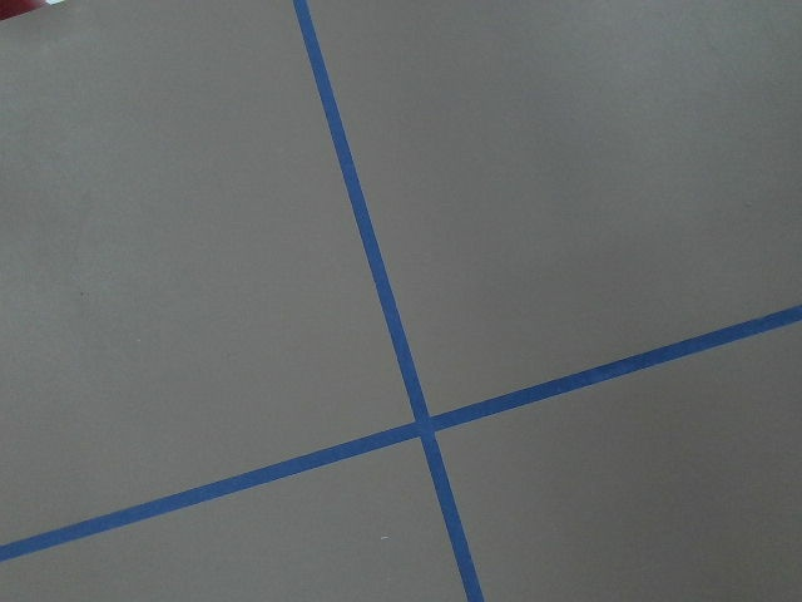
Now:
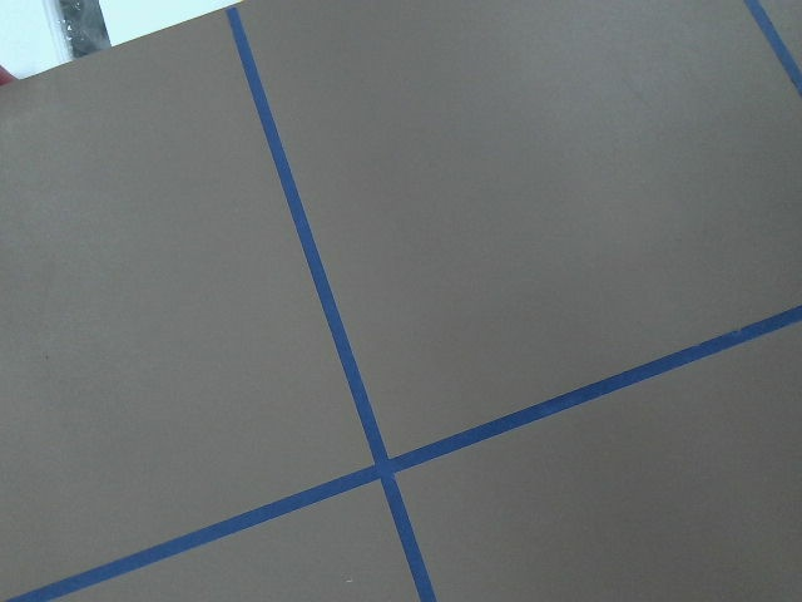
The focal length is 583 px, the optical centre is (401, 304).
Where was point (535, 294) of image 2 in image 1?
[592, 255]
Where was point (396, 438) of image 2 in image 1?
[438, 396]
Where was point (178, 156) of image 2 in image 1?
[221, 91]
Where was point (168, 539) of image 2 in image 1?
[201, 485]
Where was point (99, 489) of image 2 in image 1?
[132, 431]
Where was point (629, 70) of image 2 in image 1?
[706, 21]
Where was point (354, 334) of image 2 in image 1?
[398, 287]
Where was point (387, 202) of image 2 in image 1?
[440, 150]
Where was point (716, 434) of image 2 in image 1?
[773, 411]
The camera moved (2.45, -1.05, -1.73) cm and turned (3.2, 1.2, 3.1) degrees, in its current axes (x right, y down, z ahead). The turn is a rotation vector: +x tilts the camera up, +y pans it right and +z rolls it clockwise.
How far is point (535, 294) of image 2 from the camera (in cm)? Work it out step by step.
Match in image 1: (592, 255)
Lens distortion: small
Corrected for the turn = (592, 255) rotated by (-3.2, -1.2, -3.1) degrees = (576, 278)
Shift in x = 576 − 535 = 41 px
Pixels from centre = 576 − 401 = 175 px
Depth = (focal length × move right − pixels from centre × move ahead) ÷ shift = (583 × 2.45 − 175 × (-1.73)) ÷ 41 = (1428.35 − (-302.75)) ÷ 41 = 1731.1 ÷ 41 = 42.2 cm
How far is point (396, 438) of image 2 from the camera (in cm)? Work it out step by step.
Match in image 1: (438, 396)
Lens distortion: small
Corrected for the turn = (438, 396) rotated by (-3.2, -1.2, -3.1) degrees = (432, 428)
Shift in x = 432 − 396 = 36 px
Pixels from centre = 432 − 401 = 31 px
Depth = (focal length × move right − pixels from centre × move ahead) ÷ shift = (583 × 2.45 − 31 × (-1.73)) ÷ 36 = (1428.35 − (-53.63)) ÷ 36 = 1481.98 ÷ 36 = 41.2 cm
